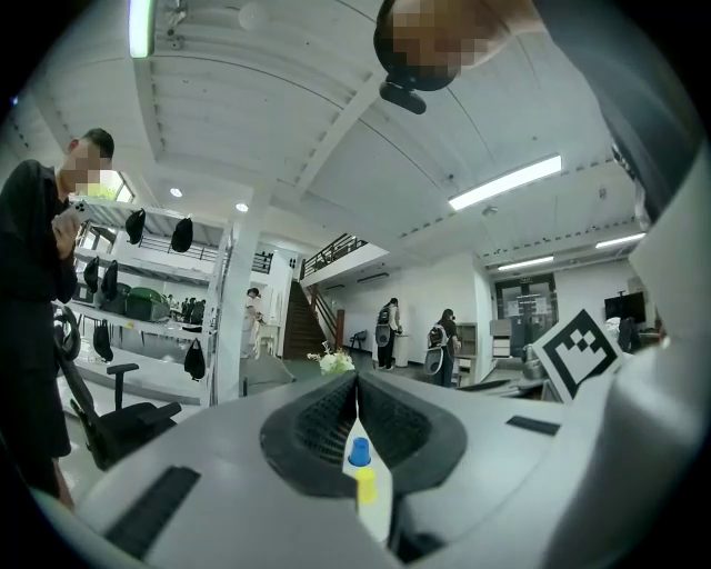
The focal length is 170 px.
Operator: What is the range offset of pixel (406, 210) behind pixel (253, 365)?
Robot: 2.6 ft
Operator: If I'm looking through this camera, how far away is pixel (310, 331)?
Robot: 14.1 ft
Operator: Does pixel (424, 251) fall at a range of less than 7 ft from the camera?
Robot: no
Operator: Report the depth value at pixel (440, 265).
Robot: 11.3 ft
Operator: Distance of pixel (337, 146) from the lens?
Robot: 4.5 ft
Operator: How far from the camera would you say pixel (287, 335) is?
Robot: 11.3 ft
